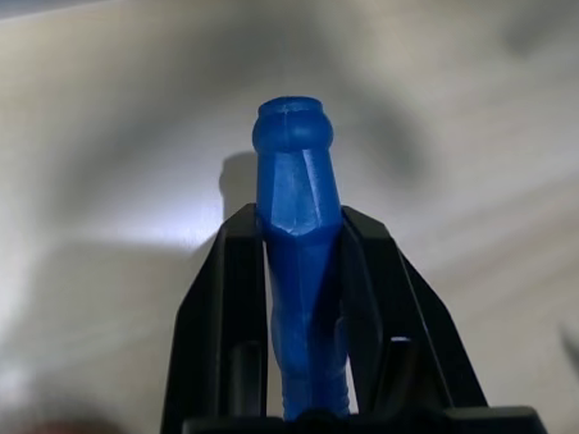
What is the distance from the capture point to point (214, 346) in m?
0.081

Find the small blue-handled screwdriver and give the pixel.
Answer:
(301, 246)

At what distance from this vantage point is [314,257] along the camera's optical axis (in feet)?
0.379

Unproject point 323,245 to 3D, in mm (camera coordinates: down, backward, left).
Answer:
(6, -116, -8)

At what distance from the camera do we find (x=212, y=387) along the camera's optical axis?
0.074 metres

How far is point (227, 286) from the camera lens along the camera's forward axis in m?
0.093

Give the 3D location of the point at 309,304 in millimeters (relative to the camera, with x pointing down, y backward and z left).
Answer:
(20, -116, -4)

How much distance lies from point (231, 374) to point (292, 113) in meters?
0.071

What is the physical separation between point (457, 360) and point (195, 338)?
43mm

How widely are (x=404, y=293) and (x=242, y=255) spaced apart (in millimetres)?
33

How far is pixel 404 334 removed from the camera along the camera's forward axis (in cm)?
8.3

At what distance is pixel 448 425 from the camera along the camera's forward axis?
2.36 inches

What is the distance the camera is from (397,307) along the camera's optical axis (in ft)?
0.290

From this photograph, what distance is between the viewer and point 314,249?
0.379 ft
